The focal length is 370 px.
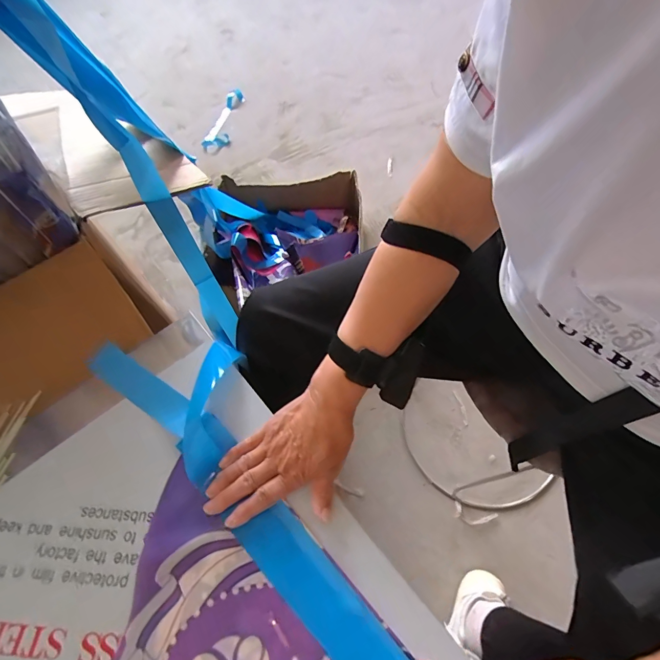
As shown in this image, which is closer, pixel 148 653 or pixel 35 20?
pixel 148 653

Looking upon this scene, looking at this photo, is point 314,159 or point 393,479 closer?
point 393,479

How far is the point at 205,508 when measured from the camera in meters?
0.376

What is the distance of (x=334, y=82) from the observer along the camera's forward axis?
1.369 m

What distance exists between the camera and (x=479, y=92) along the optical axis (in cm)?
22.8

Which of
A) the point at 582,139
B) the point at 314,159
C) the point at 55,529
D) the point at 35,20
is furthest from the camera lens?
the point at 314,159

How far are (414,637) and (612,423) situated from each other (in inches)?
9.88

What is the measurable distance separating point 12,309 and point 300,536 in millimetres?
476

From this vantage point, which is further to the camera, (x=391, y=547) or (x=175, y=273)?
(x=175, y=273)

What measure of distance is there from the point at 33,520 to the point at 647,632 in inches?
21.54

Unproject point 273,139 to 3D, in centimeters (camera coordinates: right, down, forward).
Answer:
(-19.1, -64.3, 126.4)

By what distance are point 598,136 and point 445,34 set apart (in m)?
1.660

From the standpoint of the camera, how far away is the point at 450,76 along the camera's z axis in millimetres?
1279

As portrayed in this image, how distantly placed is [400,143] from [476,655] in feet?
4.063

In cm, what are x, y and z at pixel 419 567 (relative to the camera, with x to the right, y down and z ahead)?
(17.0, 44.9, 70.6)

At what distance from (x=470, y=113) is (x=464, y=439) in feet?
2.395

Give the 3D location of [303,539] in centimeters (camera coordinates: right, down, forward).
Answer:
(-2.6, 20.6, 36.7)

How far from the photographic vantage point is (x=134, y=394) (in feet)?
1.428

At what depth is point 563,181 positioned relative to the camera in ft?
0.612

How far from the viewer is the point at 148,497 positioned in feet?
1.273

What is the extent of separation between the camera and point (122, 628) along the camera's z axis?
0.338 metres

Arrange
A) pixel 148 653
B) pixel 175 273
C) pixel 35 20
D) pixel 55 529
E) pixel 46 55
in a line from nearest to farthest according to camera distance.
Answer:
pixel 148 653 < pixel 55 529 < pixel 35 20 < pixel 46 55 < pixel 175 273

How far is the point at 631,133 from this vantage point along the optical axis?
0.514 feet
